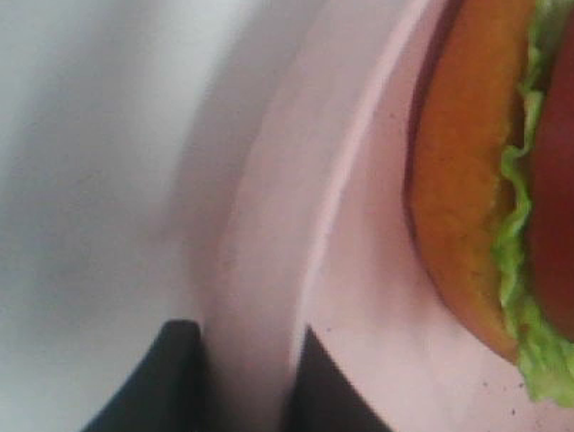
Query: Tell me the distance between the camera and the burger at (x=560, y=144). Tell me briefly.
Result: The depth at the burger at (x=560, y=144) is 13.2 centimeters.
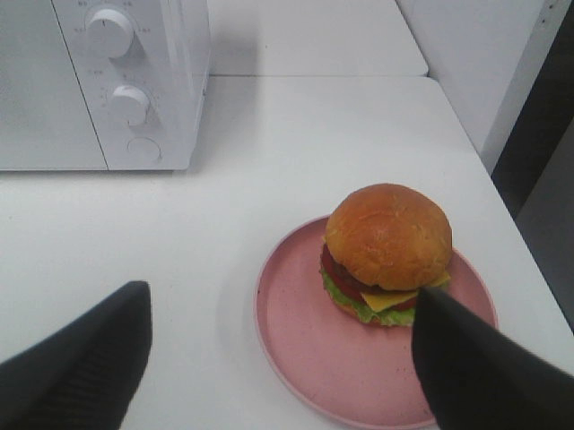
Query: Tell me the distance between the camera and the spot at (x=271, y=379). Tell me briefly.
Result: The depth at the spot at (x=271, y=379) is 36.0 centimeters.
